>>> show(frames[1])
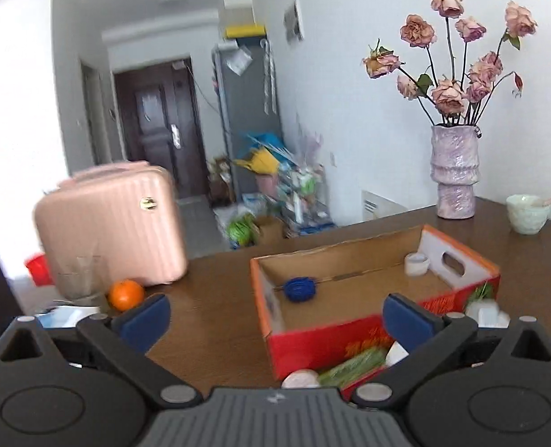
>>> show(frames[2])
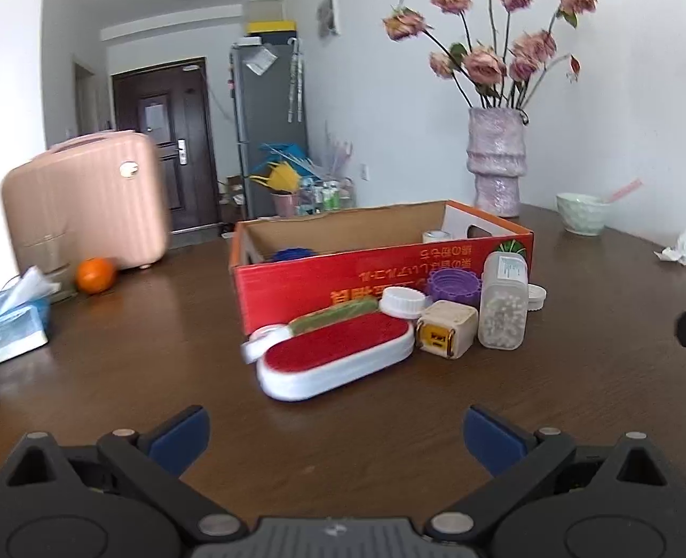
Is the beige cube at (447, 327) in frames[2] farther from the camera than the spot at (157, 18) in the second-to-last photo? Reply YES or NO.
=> NO.
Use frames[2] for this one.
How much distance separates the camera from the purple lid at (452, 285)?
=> 0.36 meters.
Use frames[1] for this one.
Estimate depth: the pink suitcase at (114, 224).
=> 0.58 meters.
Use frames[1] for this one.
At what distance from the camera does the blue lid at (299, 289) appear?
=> 0.54 meters.
